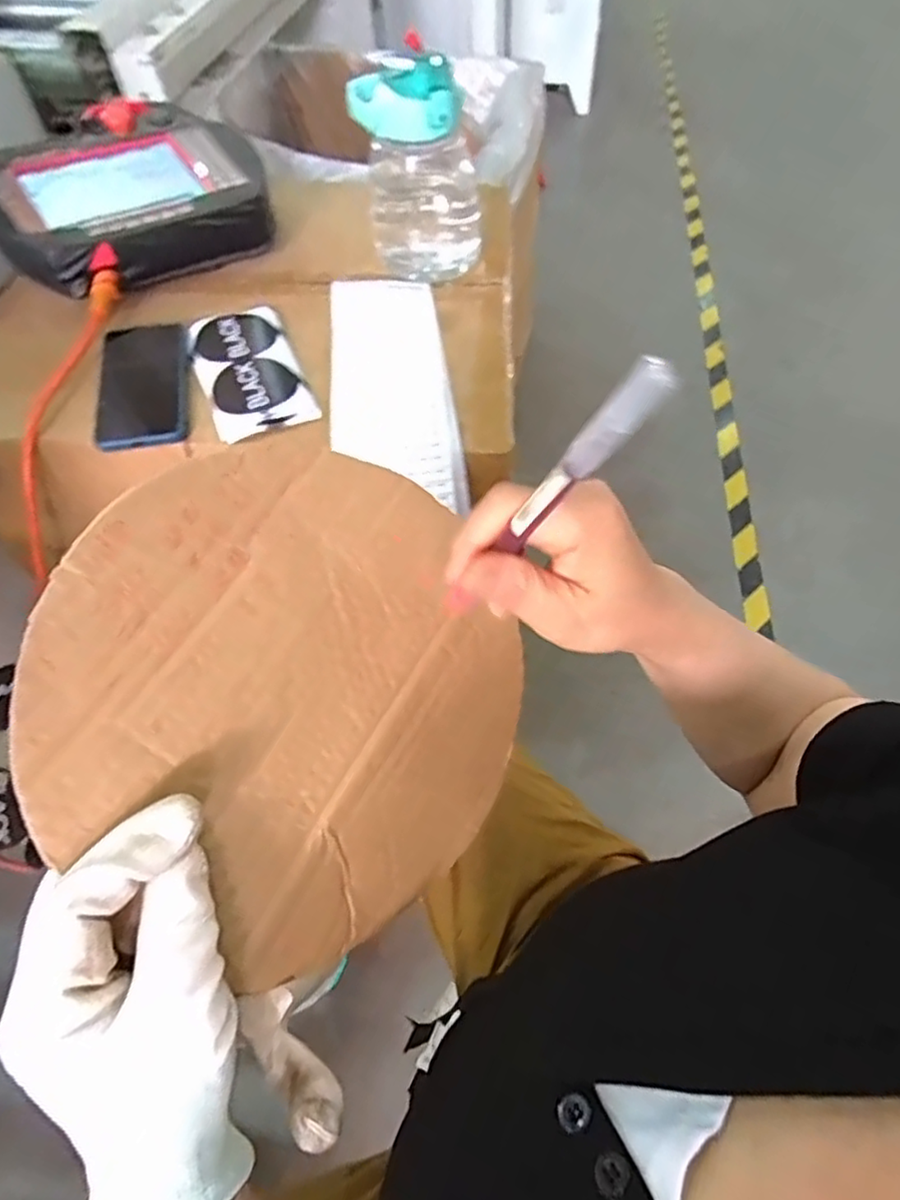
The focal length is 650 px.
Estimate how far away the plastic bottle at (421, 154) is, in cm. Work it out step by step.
Edge pixels: (395, 56), (442, 283)
True size ≈ 23.9 cm
Size in the image = sqrt((442 - 395)^2 + (283 - 56)^2) = 232 px
Distance = focal length * true size / size in the image = 650 * 23.9 / 232 = 67.0 cm
